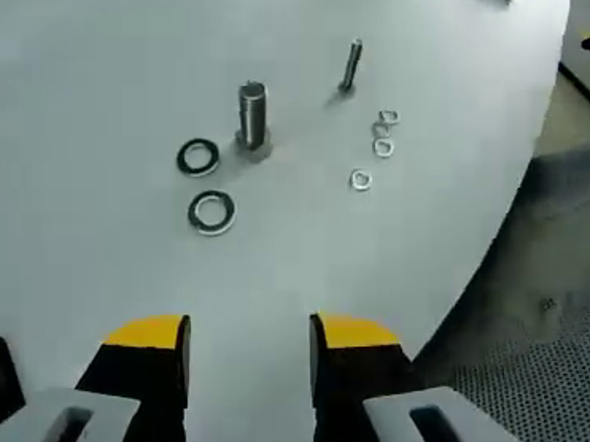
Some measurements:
what is distance of the surface at (124, 336) to the camera
Use centimetres. Tell me briefly.
8.9 cm, roughly.
Is the surface at (229, 15) at a shallower depth than the surface at (105, 328)? (Y/N)
N.
Seen from the camera, which is farther off, the surface at (255, 166) or the surface at (385, 348)? Tell me briefly.
The surface at (255, 166).
Give the 3D distance separating the surface at (406, 132) and the surface at (385, 148). Use centimetres. Tell me briefly.
approx 3.2 cm
Report the depth value at the surface at (406, 132). Use centimetres. Answer in a sentence.
It's roughly 30.1 cm from the lens.
What depth would a depth sensor at the camera report for the surface at (385, 148)? Use centimetres. Tell me briefly.
About 29.2 cm from the camera.
need distance the surface at (255, 166) to the surface at (229, 15)
Use centimetres. Answer in a sentence.
The distance is about 22.1 cm.
